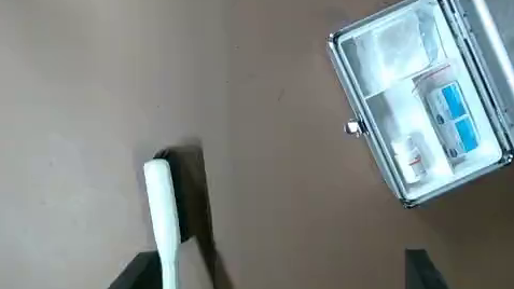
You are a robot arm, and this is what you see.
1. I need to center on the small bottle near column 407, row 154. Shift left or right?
right
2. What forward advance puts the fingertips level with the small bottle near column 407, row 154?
~0.394 m
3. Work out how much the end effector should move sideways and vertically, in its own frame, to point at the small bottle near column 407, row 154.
0.137 m right / 0.054 m down
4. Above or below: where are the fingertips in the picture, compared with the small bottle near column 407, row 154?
below
